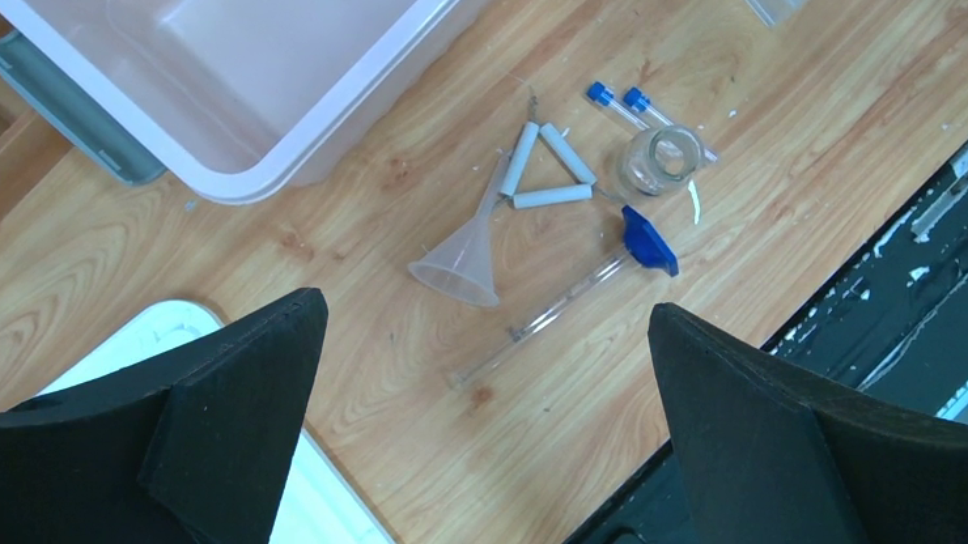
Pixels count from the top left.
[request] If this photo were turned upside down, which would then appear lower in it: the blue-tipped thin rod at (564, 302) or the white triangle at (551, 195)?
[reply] the white triangle
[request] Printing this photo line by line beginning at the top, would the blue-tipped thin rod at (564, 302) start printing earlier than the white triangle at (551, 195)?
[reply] no
